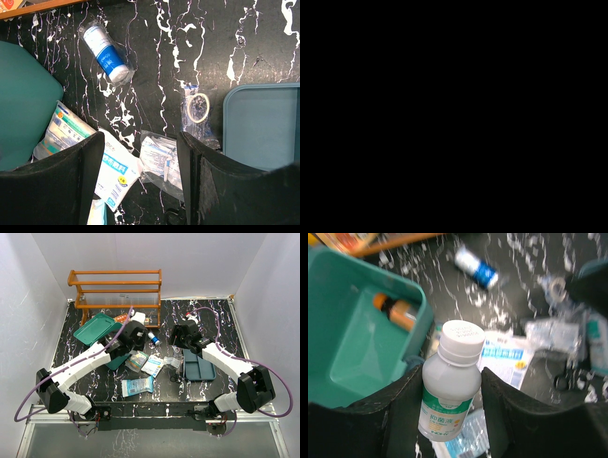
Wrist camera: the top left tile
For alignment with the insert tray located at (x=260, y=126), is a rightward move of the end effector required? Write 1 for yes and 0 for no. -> 1
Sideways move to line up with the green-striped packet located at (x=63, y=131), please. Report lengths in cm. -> left: 13.4 centimetres
